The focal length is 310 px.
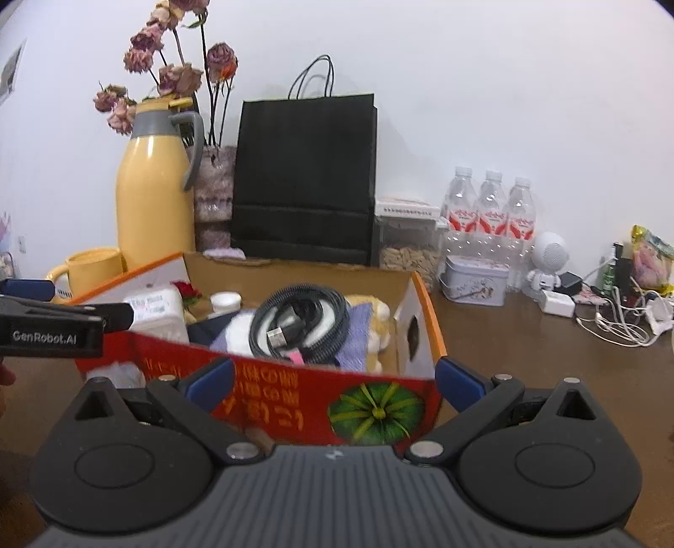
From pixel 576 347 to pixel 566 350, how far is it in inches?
0.91

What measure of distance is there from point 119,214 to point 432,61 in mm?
637

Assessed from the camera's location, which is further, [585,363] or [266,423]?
[585,363]

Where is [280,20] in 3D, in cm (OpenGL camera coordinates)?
(-12.3, 58.0, -51.1)

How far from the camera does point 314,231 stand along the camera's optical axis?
52.6 centimetres

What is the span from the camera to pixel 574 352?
321mm

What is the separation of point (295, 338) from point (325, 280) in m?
0.153

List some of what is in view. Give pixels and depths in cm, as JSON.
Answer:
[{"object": "tin", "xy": [476, 280], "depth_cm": 46.9}, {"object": "full box", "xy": [295, 392], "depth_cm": 18.1}, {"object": "worktop", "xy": [527, 350], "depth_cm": 33.2}]

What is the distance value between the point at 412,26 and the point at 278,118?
351 mm

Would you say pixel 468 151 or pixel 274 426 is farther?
pixel 468 151

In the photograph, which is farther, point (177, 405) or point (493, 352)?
point (493, 352)

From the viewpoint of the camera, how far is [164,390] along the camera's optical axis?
76 mm

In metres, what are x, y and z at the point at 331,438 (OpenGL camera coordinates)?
(-0.003, -0.104, -0.191)

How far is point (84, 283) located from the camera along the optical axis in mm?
338

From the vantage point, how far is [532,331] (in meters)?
0.384

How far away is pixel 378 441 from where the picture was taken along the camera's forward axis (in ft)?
0.611

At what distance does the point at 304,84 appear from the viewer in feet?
1.816

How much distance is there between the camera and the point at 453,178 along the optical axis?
1.784 ft
